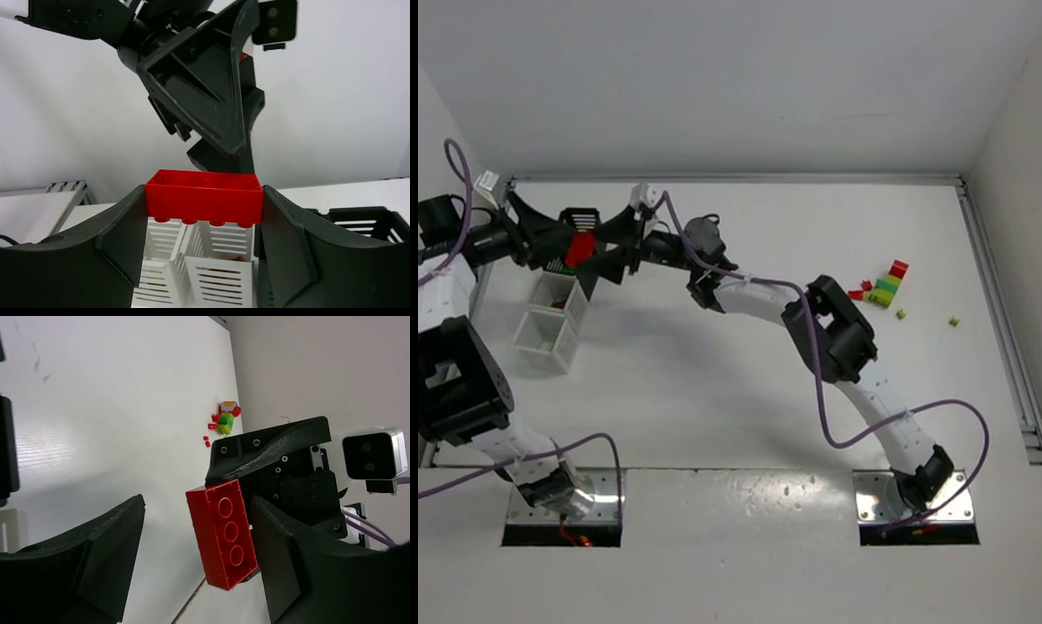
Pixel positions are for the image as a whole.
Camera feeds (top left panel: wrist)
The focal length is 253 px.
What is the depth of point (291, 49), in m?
0.469
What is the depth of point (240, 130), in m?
0.140
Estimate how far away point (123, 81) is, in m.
0.495
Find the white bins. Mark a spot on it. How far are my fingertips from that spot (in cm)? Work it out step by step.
Where the fingertips would meet: at (204, 193), depth ≈ 14.9 cm
White bins: at (192, 273), depth ≈ 28.8 cm
Ahead = object depth - fingertip depth = 28.8 - 14.9 = 13.9 cm
Right of the fingertips ≈ -1.7 cm
Down from the fingertips ≈ 11.2 cm
Total distance = sqrt(ahead^2 + right^2 + down^2) = sqrt(13.9^2 + (-1.7)^2 + 11.2^2) = 17.9 cm
